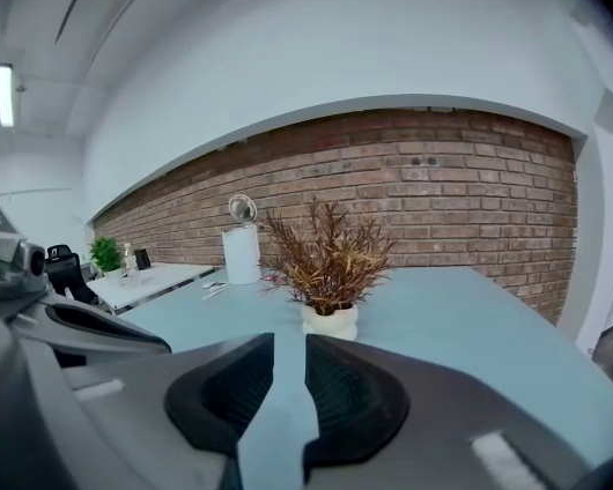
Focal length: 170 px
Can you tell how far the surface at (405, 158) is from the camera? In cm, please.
62.3 centimeters
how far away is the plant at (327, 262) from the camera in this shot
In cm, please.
24.1 centimeters
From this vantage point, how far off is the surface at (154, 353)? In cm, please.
7.7 centimeters
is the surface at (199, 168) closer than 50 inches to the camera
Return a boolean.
true
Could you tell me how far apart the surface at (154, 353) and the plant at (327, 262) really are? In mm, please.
213 millimeters
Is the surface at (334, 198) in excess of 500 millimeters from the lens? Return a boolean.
true
